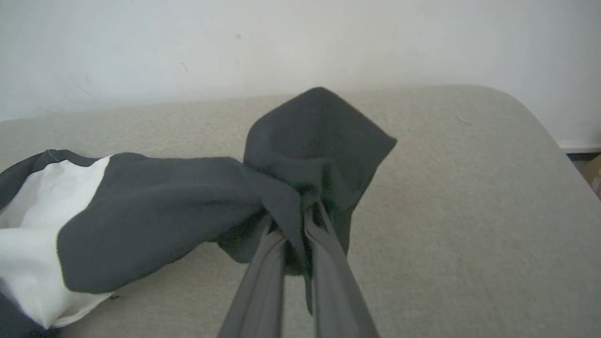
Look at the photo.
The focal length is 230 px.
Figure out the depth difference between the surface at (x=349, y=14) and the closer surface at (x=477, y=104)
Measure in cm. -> 5.1 cm
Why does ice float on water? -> Ice floats because it is less dense than liquid water.
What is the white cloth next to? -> Dark fabric
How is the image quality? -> The image is somewhat soft, and the gripper in the foreground looks blurry.
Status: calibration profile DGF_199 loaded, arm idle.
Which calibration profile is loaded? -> The loaded calibration profile is DGF_199.
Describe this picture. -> A gripper reaches toward bunched dark fabric on a greyish-beige surface, with white and dark cloth at the left and a pale wall behind.
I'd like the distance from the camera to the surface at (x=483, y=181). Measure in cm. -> 23.9 cm
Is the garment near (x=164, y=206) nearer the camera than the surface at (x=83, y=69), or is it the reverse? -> The garment near (x=164, y=206)
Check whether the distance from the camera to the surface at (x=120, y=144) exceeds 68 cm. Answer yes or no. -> No
